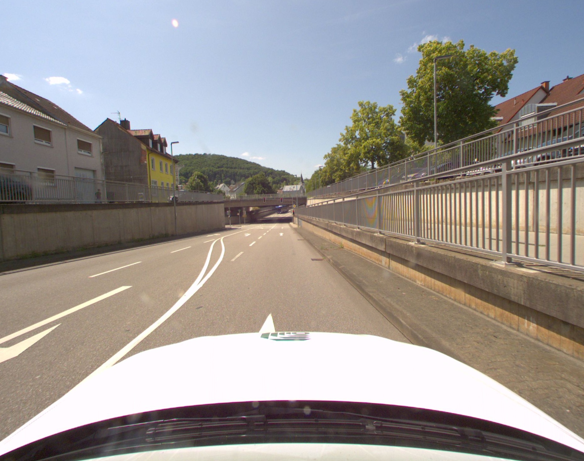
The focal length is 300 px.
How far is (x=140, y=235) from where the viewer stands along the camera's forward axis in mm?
20545

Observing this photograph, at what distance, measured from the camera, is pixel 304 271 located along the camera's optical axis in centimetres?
872

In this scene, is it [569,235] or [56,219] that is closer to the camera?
[569,235]

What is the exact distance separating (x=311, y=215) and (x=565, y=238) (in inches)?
903

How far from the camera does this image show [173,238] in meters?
23.8

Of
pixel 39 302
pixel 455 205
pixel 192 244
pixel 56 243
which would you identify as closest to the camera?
pixel 455 205

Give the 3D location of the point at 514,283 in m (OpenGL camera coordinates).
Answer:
(2.47, -0.57, -3.45)

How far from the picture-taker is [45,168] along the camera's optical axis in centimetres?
2135

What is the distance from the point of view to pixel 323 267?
30.7 feet

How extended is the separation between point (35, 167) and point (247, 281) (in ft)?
72.9

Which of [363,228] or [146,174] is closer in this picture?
[363,228]

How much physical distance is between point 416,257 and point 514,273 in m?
2.48

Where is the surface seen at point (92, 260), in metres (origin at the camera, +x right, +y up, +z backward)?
(-7.89, -1.18, -11.60)

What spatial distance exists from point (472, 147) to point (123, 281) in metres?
11.2

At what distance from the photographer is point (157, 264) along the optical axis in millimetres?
10154

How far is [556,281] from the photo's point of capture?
2954 mm

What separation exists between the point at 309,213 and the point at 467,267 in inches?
1045

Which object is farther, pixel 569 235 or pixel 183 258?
pixel 183 258

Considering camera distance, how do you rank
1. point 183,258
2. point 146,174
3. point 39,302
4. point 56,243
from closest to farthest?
point 39,302 < point 183,258 < point 56,243 < point 146,174

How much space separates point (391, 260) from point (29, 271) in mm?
11025

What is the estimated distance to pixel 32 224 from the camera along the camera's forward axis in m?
11.5

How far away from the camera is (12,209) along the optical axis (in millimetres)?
10544

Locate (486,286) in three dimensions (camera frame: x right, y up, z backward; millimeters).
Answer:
(2454, -689, -3917)
